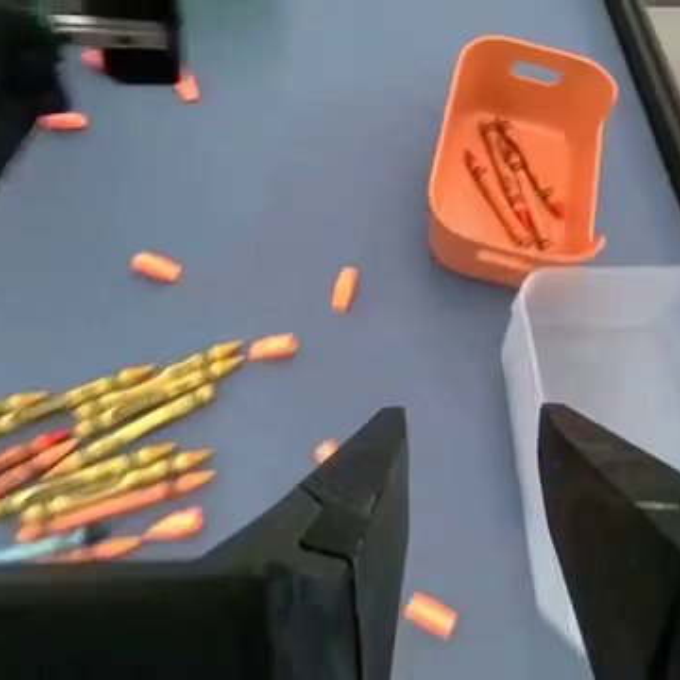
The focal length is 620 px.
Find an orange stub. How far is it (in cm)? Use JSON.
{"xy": [152, 265], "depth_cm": 35.5}
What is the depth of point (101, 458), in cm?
31.7
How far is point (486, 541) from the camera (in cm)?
32.8
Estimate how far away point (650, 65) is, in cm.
46.3
